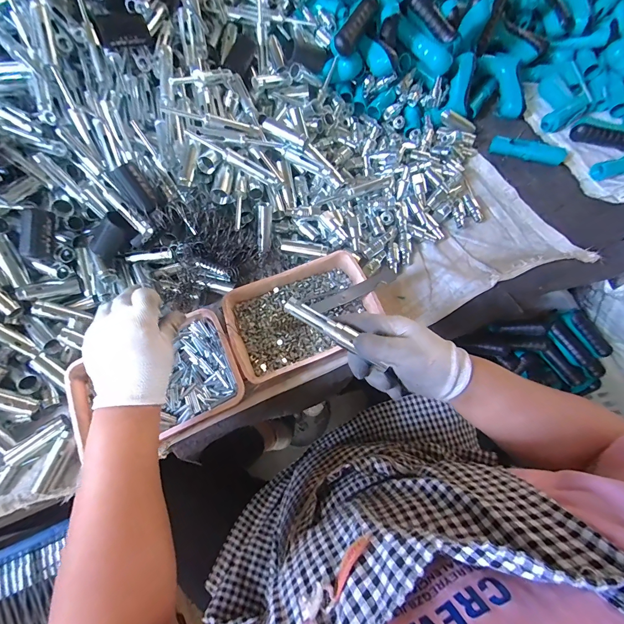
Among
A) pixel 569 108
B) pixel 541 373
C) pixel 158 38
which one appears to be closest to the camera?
pixel 158 38

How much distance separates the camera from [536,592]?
0.607 feet

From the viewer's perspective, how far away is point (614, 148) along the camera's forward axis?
0.611 meters

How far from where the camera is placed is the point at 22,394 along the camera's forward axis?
0.412 metres

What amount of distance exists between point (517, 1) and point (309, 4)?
1.417ft

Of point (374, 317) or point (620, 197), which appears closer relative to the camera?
point (374, 317)

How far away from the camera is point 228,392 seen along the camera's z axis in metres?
0.434

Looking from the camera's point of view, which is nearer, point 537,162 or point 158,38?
point 158,38

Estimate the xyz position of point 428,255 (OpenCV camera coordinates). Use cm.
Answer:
(18.8, -9.1, 53.5)

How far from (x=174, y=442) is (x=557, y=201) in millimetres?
713

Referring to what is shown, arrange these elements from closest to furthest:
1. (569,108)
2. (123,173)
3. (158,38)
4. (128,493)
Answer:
1. (128,493)
2. (123,173)
3. (158,38)
4. (569,108)

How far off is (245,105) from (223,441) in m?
0.560

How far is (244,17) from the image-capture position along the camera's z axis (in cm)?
56.1

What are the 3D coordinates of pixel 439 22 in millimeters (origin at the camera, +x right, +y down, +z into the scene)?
(232, -525, 600)

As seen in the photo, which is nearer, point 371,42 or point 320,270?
point 320,270

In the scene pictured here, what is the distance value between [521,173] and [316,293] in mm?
447

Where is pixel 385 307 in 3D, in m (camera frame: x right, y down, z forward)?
(0.114, -0.006, 0.508)

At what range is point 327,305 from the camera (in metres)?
0.478

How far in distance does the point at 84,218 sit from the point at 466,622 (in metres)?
0.598

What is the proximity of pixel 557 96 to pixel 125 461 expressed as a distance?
945 millimetres

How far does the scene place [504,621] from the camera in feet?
0.581

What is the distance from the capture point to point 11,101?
45.7cm

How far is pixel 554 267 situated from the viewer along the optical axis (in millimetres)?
494
